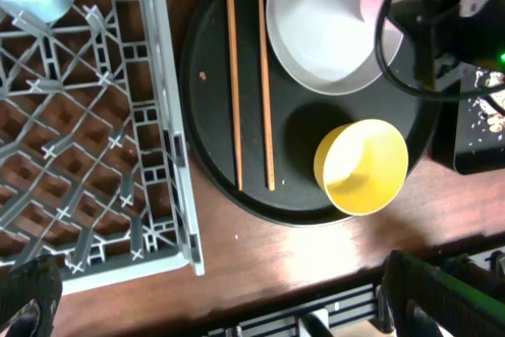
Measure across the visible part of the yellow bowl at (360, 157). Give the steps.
Real size ≈ 12.5 cm
Opposite edges: (316, 180), (408, 156)
Apparent size = √((408 - 316)² + (180 - 156)²) = 95 px
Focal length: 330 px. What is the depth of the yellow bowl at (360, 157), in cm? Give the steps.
Distance from the camera = focal length × real size / apparent size = 330 × 12.5 / 95 = 43.4 cm
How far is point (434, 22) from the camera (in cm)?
24.7
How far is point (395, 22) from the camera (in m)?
0.328
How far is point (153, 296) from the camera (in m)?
0.421
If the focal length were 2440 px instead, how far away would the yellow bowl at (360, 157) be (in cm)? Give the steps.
Distance from the camera = focal length × real size / apparent size = 2440 × 12.5 / 95 = 321.1 cm
